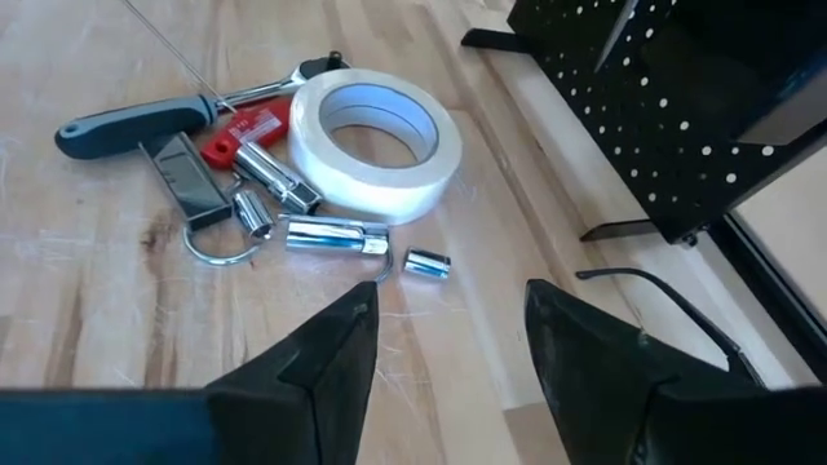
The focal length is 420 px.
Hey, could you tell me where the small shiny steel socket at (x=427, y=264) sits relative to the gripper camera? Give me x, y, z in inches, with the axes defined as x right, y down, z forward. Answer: (0.4, 0.8, 9.9)
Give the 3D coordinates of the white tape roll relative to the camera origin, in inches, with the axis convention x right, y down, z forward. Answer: (-1.8, -3.8, 11.8)
